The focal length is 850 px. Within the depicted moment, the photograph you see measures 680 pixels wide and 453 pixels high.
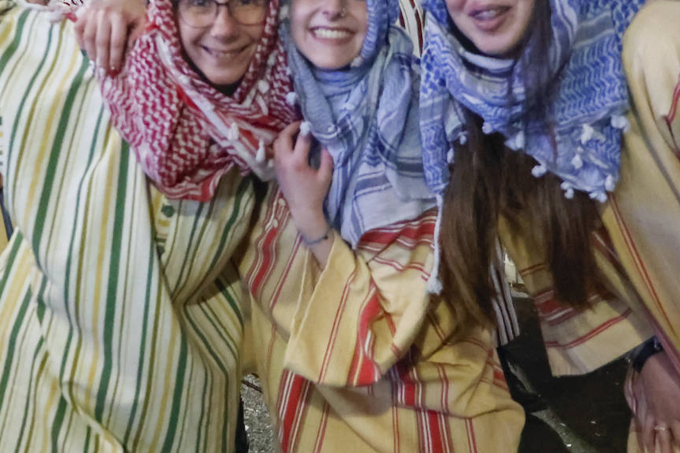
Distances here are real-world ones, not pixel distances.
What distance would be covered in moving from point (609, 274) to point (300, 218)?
0.70 m

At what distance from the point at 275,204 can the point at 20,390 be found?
0.71m

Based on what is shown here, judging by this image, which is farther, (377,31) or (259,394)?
(259,394)

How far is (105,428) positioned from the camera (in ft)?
6.44

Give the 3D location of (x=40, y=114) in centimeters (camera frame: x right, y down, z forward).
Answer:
(-66, -25, 191)

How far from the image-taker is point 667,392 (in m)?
1.86

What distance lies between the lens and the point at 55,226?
191cm

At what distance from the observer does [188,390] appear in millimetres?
2023

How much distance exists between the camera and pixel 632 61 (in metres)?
1.58

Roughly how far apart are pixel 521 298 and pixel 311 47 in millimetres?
2590

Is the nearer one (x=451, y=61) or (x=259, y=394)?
(x=451, y=61)

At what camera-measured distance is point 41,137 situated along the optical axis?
1915 mm

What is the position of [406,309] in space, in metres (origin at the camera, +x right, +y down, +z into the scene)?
(0.15, 0.18, 1.87)

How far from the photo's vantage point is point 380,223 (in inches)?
74.2

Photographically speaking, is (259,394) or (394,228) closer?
(394,228)

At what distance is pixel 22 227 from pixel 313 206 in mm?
649

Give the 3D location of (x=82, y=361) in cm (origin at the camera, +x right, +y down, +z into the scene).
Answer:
(-57, 30, 194)

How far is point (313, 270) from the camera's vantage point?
1.99 meters

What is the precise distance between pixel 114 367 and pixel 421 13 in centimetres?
193

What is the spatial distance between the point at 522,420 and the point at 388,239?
22.5 inches

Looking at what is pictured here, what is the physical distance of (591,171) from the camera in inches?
64.2
